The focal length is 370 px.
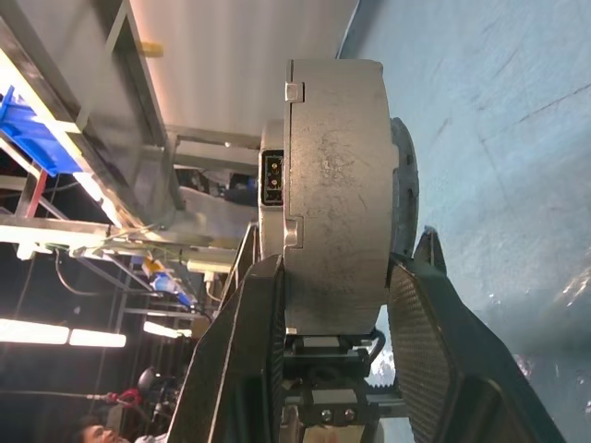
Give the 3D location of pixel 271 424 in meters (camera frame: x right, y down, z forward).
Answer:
(-0.004, 0.036, 0.064)

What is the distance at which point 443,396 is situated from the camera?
0.204 ft

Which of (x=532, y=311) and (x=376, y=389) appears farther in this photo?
(x=532, y=311)

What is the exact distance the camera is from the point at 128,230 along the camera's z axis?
90.2 cm

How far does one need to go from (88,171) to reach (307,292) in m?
0.697

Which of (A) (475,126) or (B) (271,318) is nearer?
(B) (271,318)

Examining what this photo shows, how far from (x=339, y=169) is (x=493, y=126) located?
19.5cm

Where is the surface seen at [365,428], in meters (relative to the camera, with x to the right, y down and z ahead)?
(0.030, 0.085, 0.149)

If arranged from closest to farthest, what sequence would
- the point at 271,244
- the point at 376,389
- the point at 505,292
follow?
1. the point at 271,244
2. the point at 376,389
3. the point at 505,292

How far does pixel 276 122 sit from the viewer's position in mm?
109

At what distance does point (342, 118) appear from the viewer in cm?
9.1

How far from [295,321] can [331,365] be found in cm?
7.5

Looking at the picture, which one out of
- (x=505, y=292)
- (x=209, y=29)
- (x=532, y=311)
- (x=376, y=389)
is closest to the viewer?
(x=376, y=389)

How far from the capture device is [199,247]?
909 millimetres

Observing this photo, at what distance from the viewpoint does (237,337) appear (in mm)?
67

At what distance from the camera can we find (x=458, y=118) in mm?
276

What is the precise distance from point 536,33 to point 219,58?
80.9 cm

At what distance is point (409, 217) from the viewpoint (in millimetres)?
101

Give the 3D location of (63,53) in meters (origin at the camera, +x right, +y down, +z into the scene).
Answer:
(-0.325, -0.238, 0.508)

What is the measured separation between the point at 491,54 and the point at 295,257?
240 millimetres

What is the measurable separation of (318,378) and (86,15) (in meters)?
0.645

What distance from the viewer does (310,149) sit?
0.291ft

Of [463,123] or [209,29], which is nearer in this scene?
[463,123]
